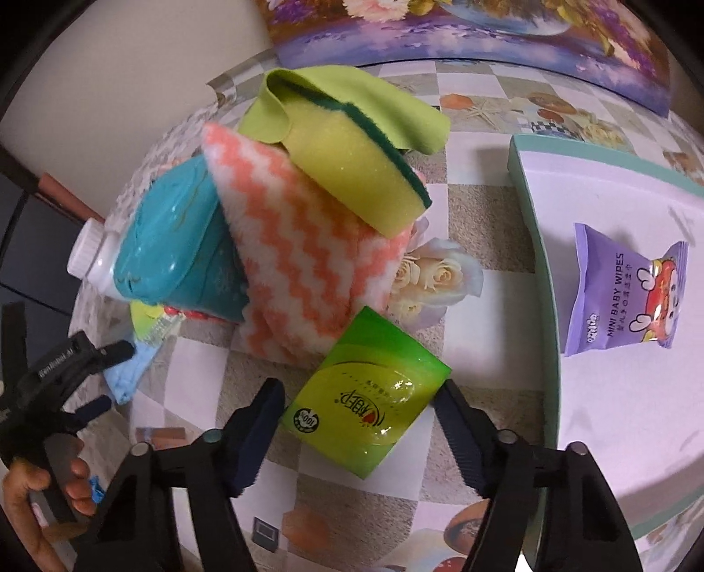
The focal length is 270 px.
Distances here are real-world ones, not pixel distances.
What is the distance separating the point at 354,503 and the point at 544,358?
12.0 centimetres

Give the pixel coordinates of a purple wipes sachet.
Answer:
(624, 290)

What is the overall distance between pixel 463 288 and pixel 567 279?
61mm

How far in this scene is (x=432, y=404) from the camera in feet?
0.40

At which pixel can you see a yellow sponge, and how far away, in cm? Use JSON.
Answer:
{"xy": [352, 175], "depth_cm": 8.6}

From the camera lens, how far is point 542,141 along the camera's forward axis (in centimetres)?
11.2

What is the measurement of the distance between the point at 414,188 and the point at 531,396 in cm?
11.0

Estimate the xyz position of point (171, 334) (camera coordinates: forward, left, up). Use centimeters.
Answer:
(18.9, 15.6, -2.1)

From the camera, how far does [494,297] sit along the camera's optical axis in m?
0.13

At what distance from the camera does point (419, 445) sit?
0.381 ft

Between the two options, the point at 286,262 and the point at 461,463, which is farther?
the point at 286,262

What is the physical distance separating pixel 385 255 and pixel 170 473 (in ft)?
0.43

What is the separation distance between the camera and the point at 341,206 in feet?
0.41

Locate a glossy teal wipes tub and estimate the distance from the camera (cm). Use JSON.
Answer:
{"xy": [175, 246], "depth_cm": 8.7}

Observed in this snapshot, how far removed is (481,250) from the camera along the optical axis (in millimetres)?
135

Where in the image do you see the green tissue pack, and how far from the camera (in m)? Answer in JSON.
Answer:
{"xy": [369, 396], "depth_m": 0.101}

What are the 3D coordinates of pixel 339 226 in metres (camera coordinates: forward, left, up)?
(0.124, 0.008, 0.040)

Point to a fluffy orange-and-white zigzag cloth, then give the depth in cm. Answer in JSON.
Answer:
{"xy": [304, 260], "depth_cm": 11.6}

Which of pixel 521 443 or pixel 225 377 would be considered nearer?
pixel 521 443

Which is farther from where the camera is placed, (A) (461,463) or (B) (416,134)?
(B) (416,134)

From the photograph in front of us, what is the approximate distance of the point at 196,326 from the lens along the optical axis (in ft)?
0.60

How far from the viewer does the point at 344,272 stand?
0.13 meters
